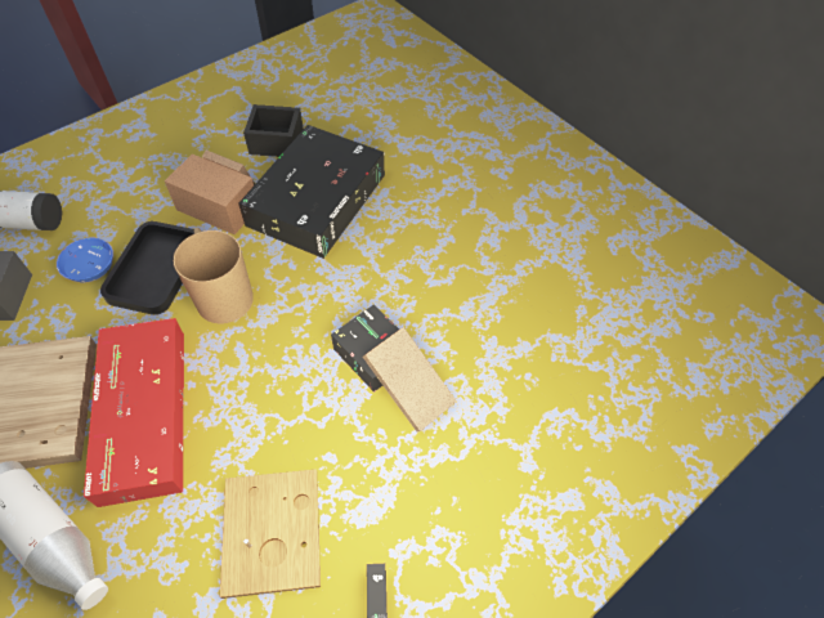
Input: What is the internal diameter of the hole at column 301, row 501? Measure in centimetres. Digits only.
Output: 2
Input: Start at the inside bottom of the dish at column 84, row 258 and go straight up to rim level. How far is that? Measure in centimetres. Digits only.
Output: 1
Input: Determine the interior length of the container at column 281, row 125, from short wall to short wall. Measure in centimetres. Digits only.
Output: 7
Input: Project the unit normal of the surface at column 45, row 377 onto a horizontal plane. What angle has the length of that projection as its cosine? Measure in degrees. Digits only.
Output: 90
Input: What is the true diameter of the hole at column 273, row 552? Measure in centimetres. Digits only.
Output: 3
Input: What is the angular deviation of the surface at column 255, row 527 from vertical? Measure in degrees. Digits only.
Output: 90
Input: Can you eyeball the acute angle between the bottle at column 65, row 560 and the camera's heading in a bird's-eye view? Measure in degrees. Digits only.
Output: 52
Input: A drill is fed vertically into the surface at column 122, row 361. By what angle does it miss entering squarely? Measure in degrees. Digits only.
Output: 0
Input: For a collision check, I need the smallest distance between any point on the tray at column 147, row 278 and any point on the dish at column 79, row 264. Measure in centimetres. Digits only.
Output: 1
